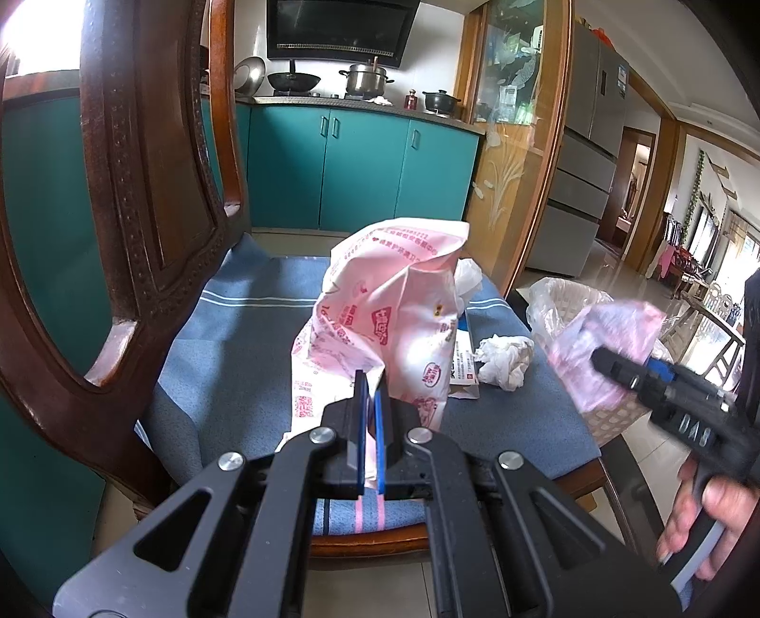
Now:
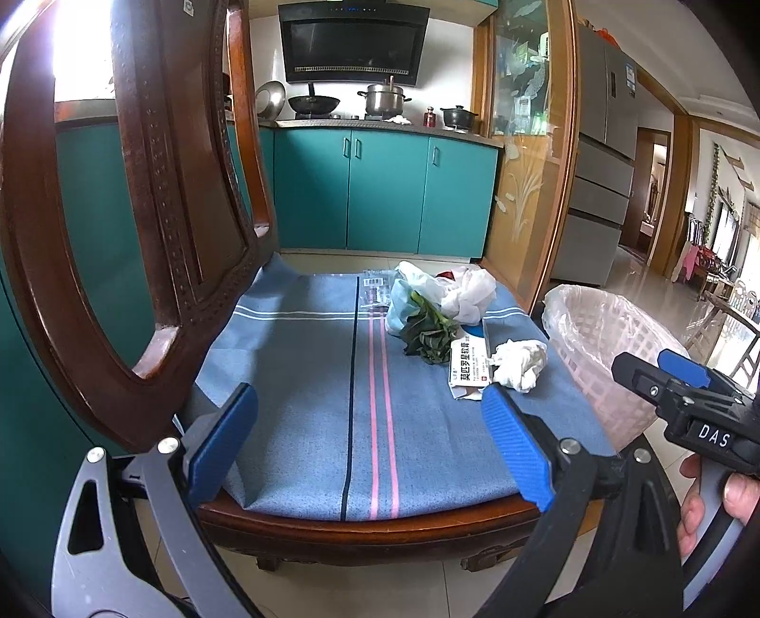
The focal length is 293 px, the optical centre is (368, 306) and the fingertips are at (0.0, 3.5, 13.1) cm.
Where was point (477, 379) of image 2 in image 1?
[462, 377]
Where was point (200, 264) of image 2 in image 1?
[162, 247]
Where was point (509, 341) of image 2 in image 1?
[494, 336]
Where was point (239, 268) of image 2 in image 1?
[206, 251]
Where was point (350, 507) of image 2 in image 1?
[333, 521]
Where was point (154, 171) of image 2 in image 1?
[114, 142]
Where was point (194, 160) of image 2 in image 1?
[162, 133]
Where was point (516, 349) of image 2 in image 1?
[502, 345]
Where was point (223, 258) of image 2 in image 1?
[189, 239]
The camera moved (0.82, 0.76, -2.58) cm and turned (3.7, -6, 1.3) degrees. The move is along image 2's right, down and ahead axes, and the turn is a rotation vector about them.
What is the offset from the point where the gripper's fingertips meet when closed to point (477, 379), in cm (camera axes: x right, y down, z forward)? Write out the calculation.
Same point in image 1: (462, 377)
Lens distortion: too large to triangulate
Depth by eye ≈ 26.0 cm
Right of the camera ≈ 10.5 cm
Down from the camera ≈ 6.9 cm
Offset = (right, down, depth) - fingertips = (10.5, 6.9, 26.0) - (0.0, 3.5, 13.1) = (10.5, 3.4, 12.9) cm
Is that point where the fingertips would close? no
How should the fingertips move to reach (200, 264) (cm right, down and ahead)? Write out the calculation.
Same point in image 1: (162, 247)
Lens distortion: too large to triangulate
Depth by eye ≈ 22.7 cm
Right of the camera ≈ -14.9 cm
Down from the camera ≈ -3.8 cm
Offset = (right, down, depth) - fingertips = (-14.9, -3.8, 22.7) - (0.0, 3.5, 13.1) = (-14.9, -7.3, 9.6) cm
Is that point where the fingertips would close? no
